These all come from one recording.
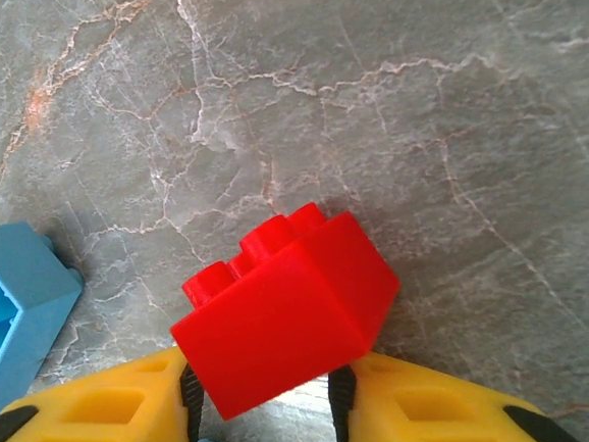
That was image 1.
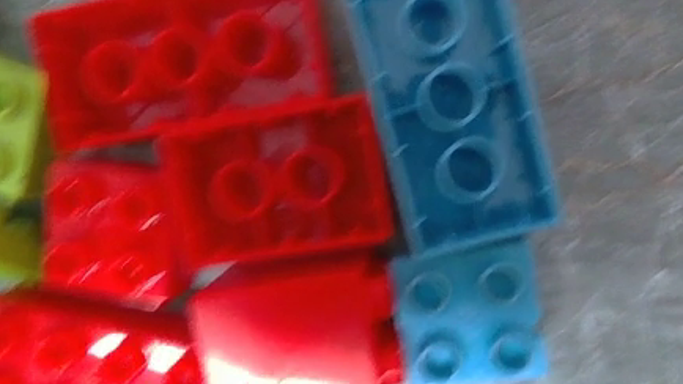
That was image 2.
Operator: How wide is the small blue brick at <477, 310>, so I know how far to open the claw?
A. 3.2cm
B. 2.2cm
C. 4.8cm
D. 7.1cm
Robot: A. 3.2cm
